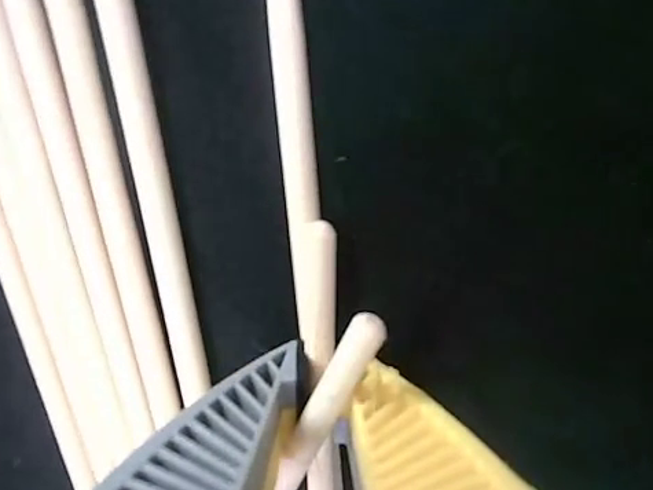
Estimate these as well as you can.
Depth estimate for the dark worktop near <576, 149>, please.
It's 0.107 meters away.

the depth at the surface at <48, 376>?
About 0.163 meters from the camera.

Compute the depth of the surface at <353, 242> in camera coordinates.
It's roughly 0.123 meters from the lens.

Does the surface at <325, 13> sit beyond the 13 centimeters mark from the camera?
No.

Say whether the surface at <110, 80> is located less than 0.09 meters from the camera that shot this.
No.

